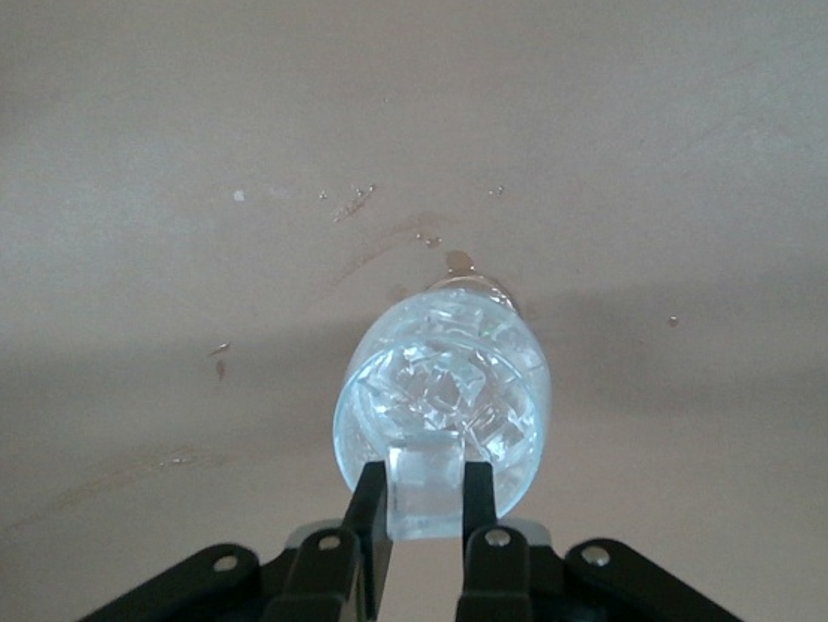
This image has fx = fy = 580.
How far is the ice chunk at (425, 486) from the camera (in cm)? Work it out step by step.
True size ~ 2.7 cm
Endpoints: (423, 432), (427, 539)
Size in the image = sqrt((427 - 423)**2 + (539 - 432)**2) = 107 px
Distance from the camera = focal length * true size / size in the image = 580 * 2.7 / 107 = 14.6 cm
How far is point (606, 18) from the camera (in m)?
0.347
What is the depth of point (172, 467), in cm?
38.8
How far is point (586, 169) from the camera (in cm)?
35.6
